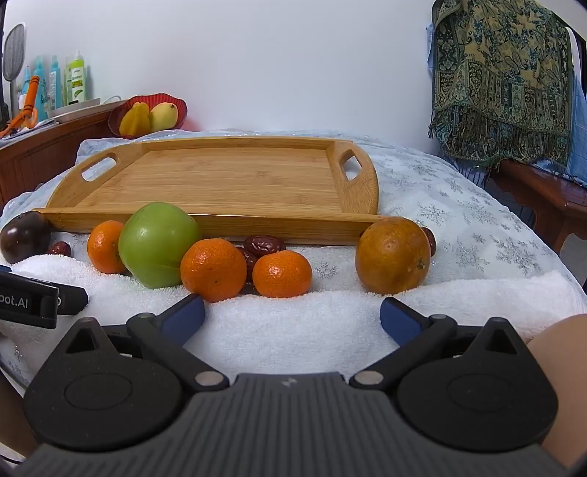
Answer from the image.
Operator: Measure the surface at (440, 174) to the surface at (269, 137), straight line. I need it in metres.
Robot: 0.295 m
Operator: How far is the surface at (130, 312) from me, looking through this camera? I need it in metres.
Robot: 0.139 m
Operator: Distance, the surface at (133, 154) to the surface at (346, 313)? I need it in metres.
Robot: 0.406 m
Operator: How far does the camera sit from the surface at (440, 174)? I need it in metres.
Robot: 0.415 m
Operator: what is distance of the surface at (269, 137) to the camera
I need it in metres.
Robot: 0.409 m
Operator: What's the depth of the surface at (346, 313) in this frame? I need it in metres.
Robot: 0.145 m
Operator: Tell me how far it is between the surface at (148, 23) and the surface at (130, 312). I need it in metres.
Robot: 0.904 m
Operator: How far into the scene is the surface at (148, 23), counting from the camera? I need it in metres.
Robot: 0.574 m
